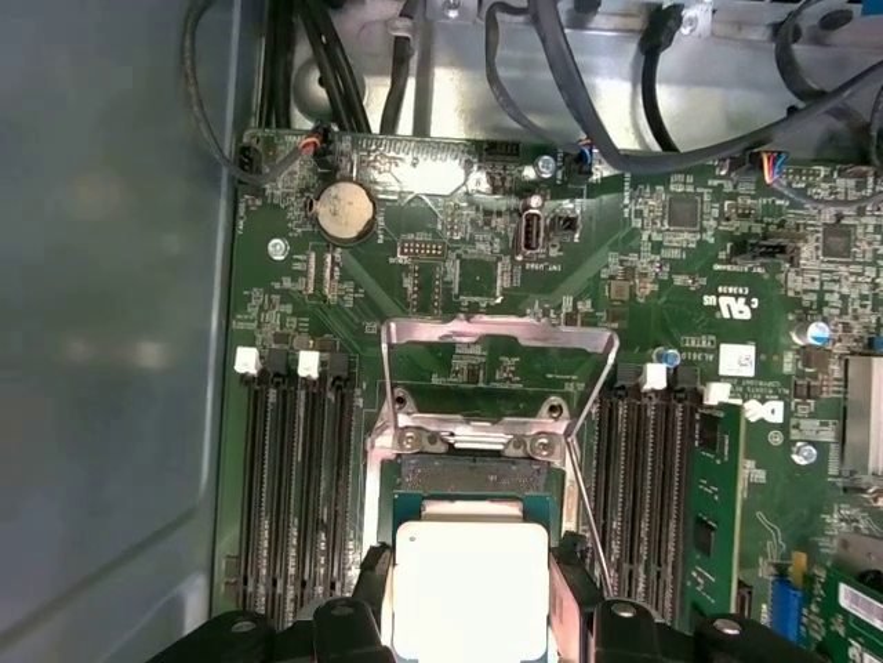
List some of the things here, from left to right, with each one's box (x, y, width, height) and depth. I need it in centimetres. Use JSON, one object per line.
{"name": "green motherboard", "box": [214, 134, 669, 494], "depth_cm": 18.0}
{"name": "black memory slot", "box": [239, 380, 34, 232], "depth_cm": 19.2}
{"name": "black cable", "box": [257, 0, 24, 127], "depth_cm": 21.2}
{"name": "black memory slot", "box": [266, 384, 31, 244], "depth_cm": 19.2}
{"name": "black cable", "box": [273, 0, 22, 128], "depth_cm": 21.3}
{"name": "black memory slot", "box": [294, 376, 32, 235], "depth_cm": 19.2}
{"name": "black cable", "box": [299, 0, 72, 134], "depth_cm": 20.9}
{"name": "black cable", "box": [301, 11, 52, 120], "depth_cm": 20.9}
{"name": "black memory slot", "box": [326, 377, 27, 218], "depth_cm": 19.3}
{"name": "metal CPU socket bracket", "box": [363, 315, 256, 229], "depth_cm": 19.2}
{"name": "black cable", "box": [379, 0, 39, 134], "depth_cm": 21.4}
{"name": "black cable", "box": [484, 1, 94, 151], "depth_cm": 14.9}
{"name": "black cable", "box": [528, 0, 355, 174], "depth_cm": 13.4}
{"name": "black cable", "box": [639, 4, 44, 148], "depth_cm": 20.6}
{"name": "blue connector", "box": [770, 577, 33, 67], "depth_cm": 19.1}
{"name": "black cable", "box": [770, 178, 113, 32], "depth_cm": 18.5}
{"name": "black cable", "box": [774, 0, 94, 144], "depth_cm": 18.8}

